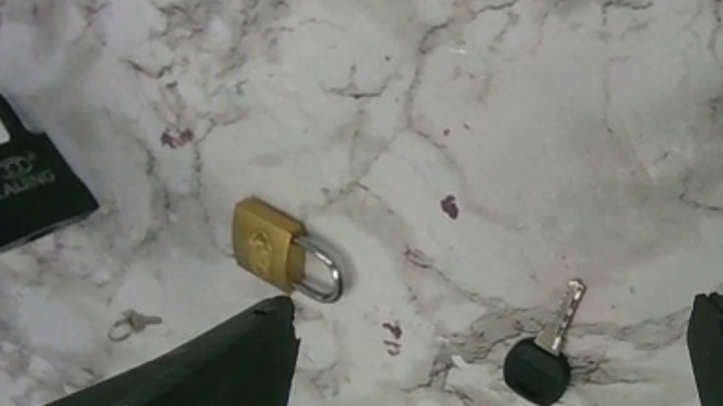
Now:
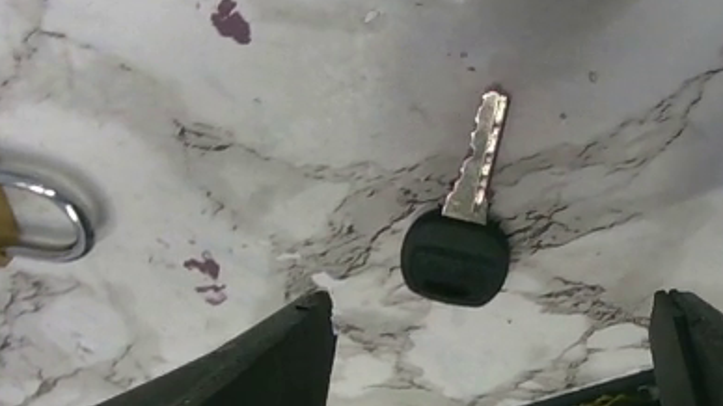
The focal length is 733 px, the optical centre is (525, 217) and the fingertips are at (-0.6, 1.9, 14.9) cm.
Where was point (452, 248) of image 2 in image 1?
[535, 364]
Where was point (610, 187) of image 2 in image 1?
[635, 357]
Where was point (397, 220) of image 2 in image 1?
[509, 338]
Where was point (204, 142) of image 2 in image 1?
[416, 260]
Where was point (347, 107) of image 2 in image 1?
[497, 266]
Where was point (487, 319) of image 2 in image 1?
out of view
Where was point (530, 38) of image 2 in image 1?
[601, 260]
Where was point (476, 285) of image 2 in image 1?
[544, 392]
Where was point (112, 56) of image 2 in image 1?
[386, 205]
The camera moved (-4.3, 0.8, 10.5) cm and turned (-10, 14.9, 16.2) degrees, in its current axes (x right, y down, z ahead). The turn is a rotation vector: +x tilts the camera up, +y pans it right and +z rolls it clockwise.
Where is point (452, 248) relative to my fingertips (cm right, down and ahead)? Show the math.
In image 1: (535, 364)
Lens distortion: small
With the camera's turn undone = (535, 364) rotated by (10, -14.9, -16.2) degrees = (368, 256)
Parallax in x = 368 - 452 = -84 px
Pixels from centre = 368 - 525 = -157 px
Depth = (focal length * move right - pixels from centre * move ahead) / parallax = (733 * (-4.3) - (-157) * 10.5) / (-84) = (-3151.9 - (-1648.5)) / (-84) = -1503.4 / (-84) = 17.9 cm
Right of the camera = (x - centre x) * depth / focal length = (452 - 525) * 17.9 / 733 = -1.8 cm
Down from the camera = (y - centre y) * depth / focal length = (248 - 217) * 17.9 / 733 = 0.8 cm
From the fingertips = (right, down, depth) - fingertips = (-1.8, 0.8, 17.9) - (-0.6, 1.9, 14.9) = (-1.2, -1.1, 3.0) cm
Between the fingers? no
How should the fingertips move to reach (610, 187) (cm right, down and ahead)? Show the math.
In image 1: (635, 357)
Lens distortion: small
With the camera's turn undone = (635, 357) rotated by (10, -14.9, -16.2) degrees = (461, 219)
Parallax in x = 461 - 610 = -149 px
Pixels from centre = 461 - 525 = -64 px
Depth = (focal length * move right - pixels from centre * move ahead) / parallax = (733 * (-4.3) - (-64) * 10.5) / (-149) = (-3151.9 - (-672)) / (-149) = -2479.9 / (-149) = 16.6 cm
Right of the camera = (x - centre x) * depth / focal length = (610 - 525) * 16.6 / 733 = 1.9 cm
Down from the camera = (y - centre y) * depth / focal length = (187 - 217) * 16.6 / 733 = -0.7 cm
From the fingertips = (right, down, depth) - fingertips = (1.9, -0.7, 16.6) - (-0.6, 1.9, 14.9) = (2.5, -2.6, 1.7) cm
Between the fingers? no
